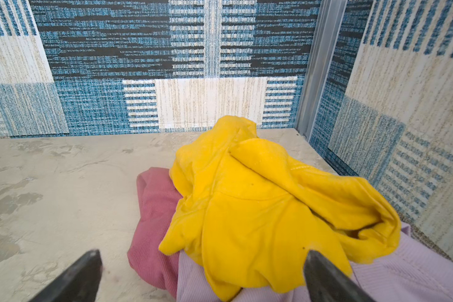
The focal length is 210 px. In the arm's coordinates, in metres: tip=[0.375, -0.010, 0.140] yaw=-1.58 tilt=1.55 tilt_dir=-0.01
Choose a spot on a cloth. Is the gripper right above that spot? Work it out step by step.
Cloth: at (155, 267)
Going straight down, the gripper lands: below the image
Error right in the image ≈ -0.043 m
Error up in the image ≈ 0.062 m
Image right, in the arm's axes = (cos(yaw), sin(yaw)) = (cos(-1.58), sin(-1.58)) = (-0.009, -1.000)
Image up, in the arm's axes = (-sin(yaw), cos(yaw)) = (1.000, -0.009)
Move = error right · image right + error up · image up = -0.043 · (-0.009, -1.000) + 0.062 · (1.000, -0.009) = (0.062, 0.042) m
New position = tip + move = (0.375, -0.010) + (0.062, 0.042) = (0.437, 0.032) m
Length of the move = √(0.062² + 0.042²) = 0.075 m
Lined up (within 0.02 m)? 0.075 ≥ 0.02, so no
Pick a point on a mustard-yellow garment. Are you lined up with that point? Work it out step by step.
Mustard-yellow garment: at (263, 208)
Going straight down, the gripper lands: below the image
Error right in the image ≈ 0.048 m
Error up in the image ≈ 0.063 m
Image right, in the arm's axes = (cos(yaw), sin(yaw)) = (cos(-1.58), sin(-1.58)) = (-0.009, -1.000)
Image up, in the arm's axes = (-sin(yaw), cos(yaw)) = (1.000, -0.009)
Move = error right · image right + error up · image up = 0.048 · (-0.009, -1.000) + 0.063 · (1.000, -0.009) = (0.063, -0.049) m
New position = tip + move = (0.375, -0.010) + (0.063, -0.049) = (0.438, -0.059) m
Length of the move = √(0.063² + (-0.049)²) = 0.080 m
Lined up (within 0.02 m)? 0.080 ≥ 0.02, so no
